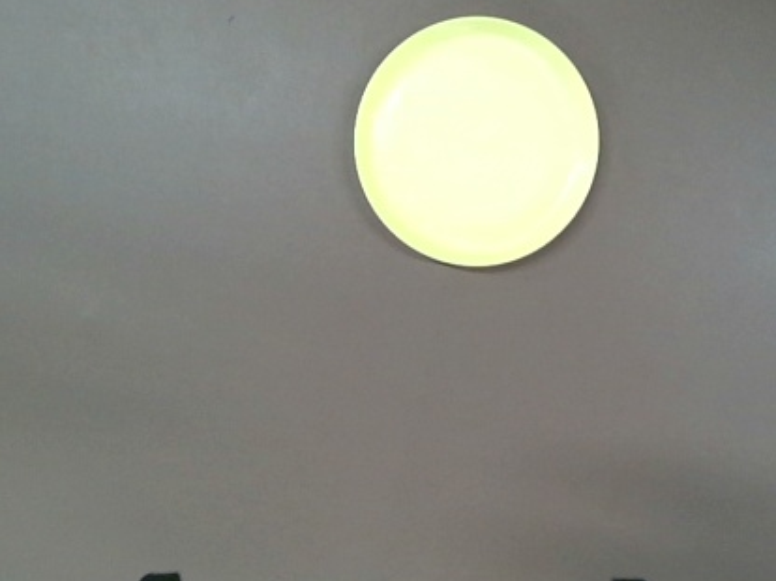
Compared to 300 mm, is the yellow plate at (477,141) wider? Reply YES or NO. NO
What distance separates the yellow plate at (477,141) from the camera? That's 55.8 cm.
